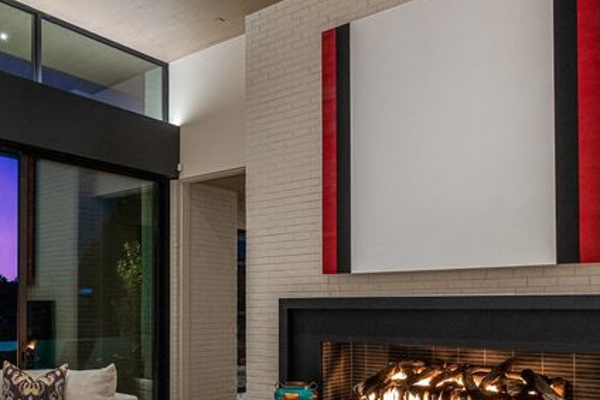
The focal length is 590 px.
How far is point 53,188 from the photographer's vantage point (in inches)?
207

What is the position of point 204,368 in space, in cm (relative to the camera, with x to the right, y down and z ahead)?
(-105, 184, 613)

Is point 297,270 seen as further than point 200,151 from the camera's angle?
No

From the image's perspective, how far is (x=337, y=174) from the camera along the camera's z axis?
185 inches

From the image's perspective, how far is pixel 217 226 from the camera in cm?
657

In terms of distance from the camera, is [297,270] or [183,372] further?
[183,372]

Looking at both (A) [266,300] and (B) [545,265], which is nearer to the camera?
(B) [545,265]

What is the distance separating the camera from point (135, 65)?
633 cm

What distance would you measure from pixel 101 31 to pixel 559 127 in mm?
4122

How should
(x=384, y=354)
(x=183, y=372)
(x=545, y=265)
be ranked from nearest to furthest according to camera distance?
(x=545, y=265) → (x=384, y=354) → (x=183, y=372)

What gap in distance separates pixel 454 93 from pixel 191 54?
3.17 meters

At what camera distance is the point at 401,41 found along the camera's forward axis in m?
4.58

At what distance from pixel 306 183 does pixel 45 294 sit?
250cm

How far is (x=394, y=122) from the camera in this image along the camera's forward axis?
4.50 metres

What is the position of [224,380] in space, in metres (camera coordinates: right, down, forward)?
(-0.87, 2.05, 6.35)

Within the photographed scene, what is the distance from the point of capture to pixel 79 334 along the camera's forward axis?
5242 millimetres

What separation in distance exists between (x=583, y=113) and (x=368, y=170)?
4.54 feet

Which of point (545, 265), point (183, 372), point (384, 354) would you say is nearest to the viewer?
point (545, 265)

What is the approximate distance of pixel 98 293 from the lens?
5493 millimetres

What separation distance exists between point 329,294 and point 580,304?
69.2 inches

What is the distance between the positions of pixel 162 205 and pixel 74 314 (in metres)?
1.56

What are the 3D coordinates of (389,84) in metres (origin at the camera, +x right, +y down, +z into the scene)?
(0.60, -0.78, 4.58)

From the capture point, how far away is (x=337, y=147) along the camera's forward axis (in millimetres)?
4741
